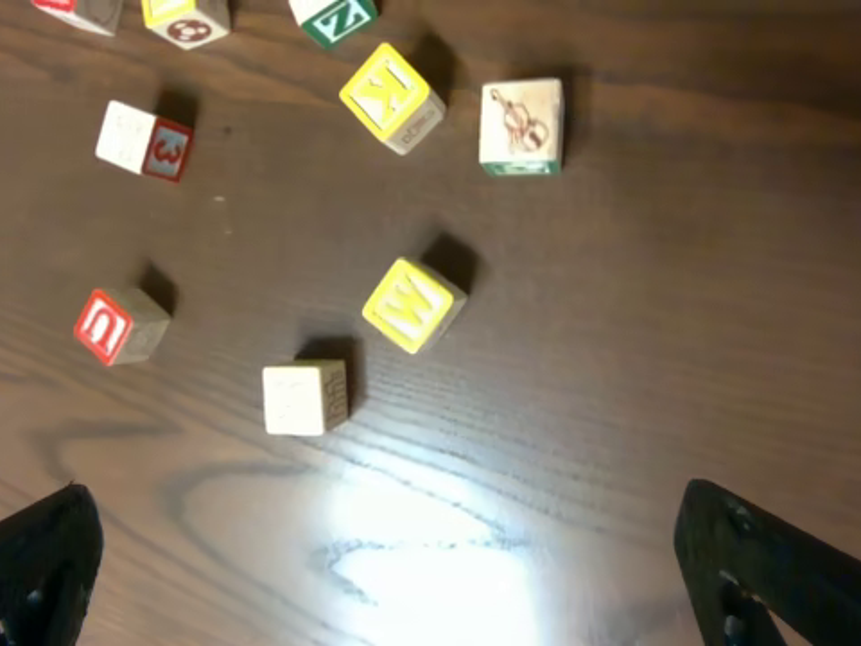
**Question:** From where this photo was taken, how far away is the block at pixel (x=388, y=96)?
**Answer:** I'd say 9.4in.

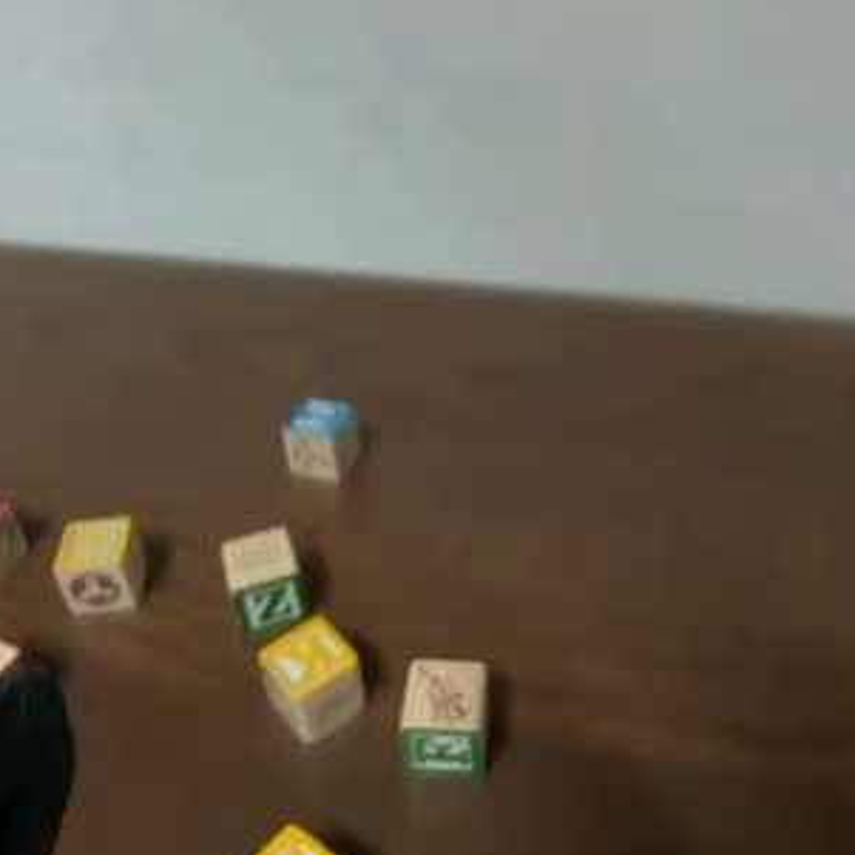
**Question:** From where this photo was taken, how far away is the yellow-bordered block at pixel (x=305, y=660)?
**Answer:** I'd say 14.2in.

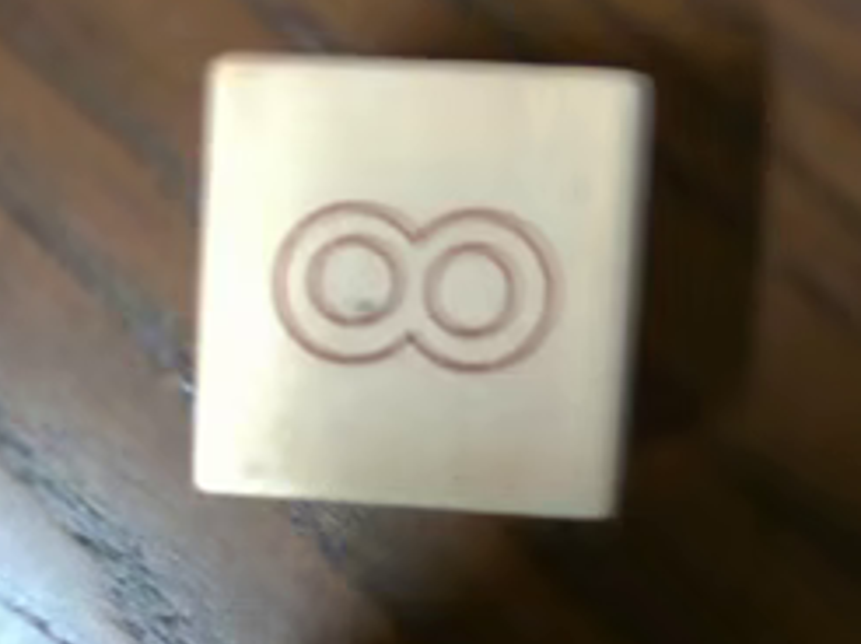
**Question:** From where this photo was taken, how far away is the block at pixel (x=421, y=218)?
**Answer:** I'd say 3.0in.

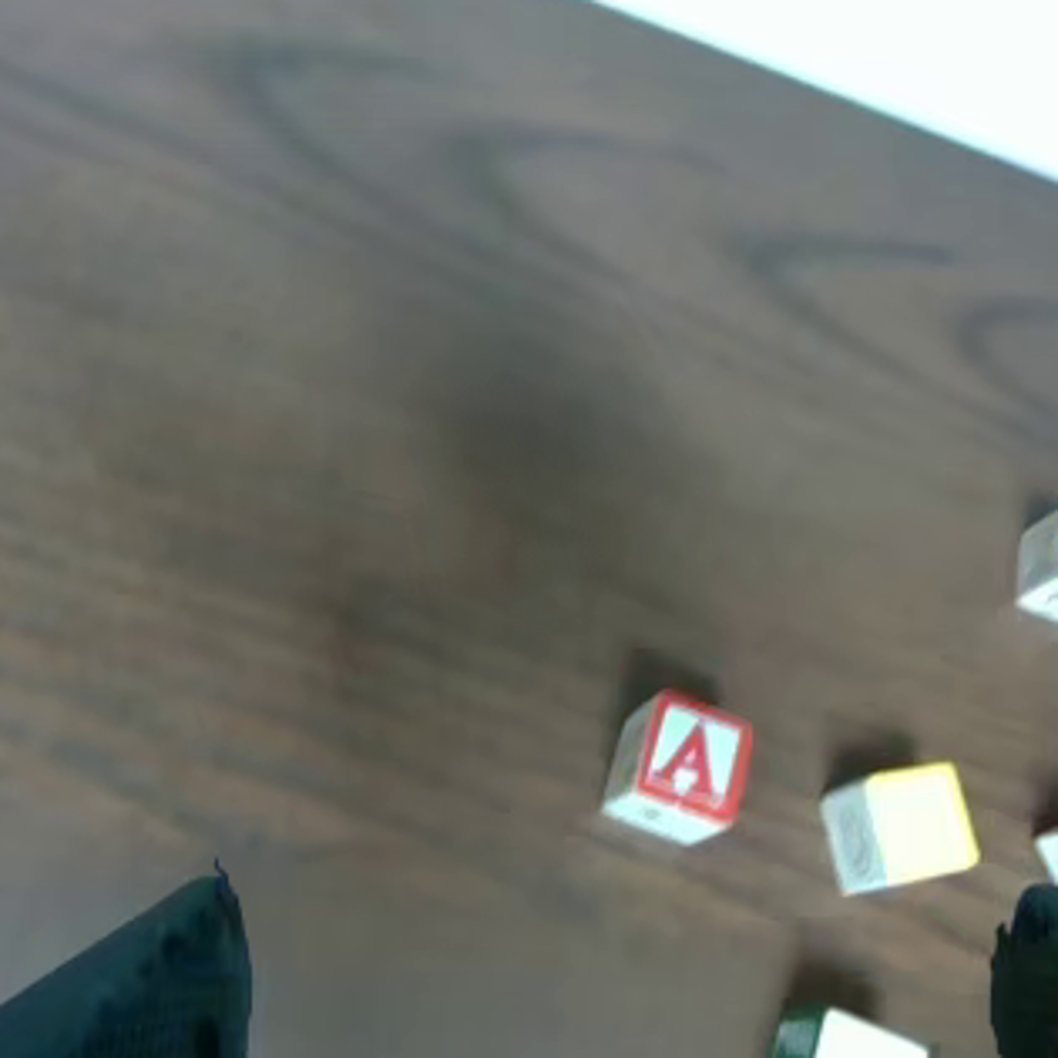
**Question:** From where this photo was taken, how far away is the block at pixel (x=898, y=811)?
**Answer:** I'd say 12.0in.

